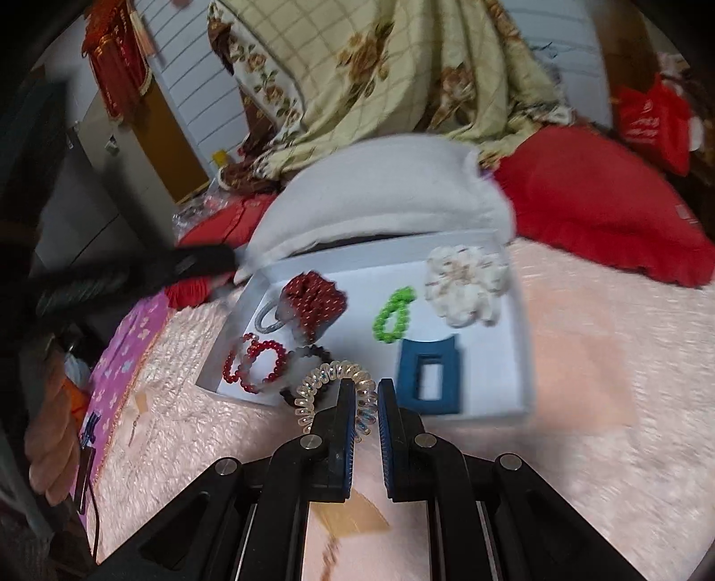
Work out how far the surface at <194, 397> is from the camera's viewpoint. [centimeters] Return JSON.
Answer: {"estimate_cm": 30.8}
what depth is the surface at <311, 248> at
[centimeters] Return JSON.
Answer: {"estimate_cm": 36.8}
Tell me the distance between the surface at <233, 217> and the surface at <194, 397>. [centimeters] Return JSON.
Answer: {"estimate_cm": 35.5}
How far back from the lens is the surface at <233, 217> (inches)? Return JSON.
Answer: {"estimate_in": 19.0}
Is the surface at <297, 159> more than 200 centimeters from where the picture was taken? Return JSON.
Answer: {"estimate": false}
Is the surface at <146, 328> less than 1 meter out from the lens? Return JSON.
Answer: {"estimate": true}
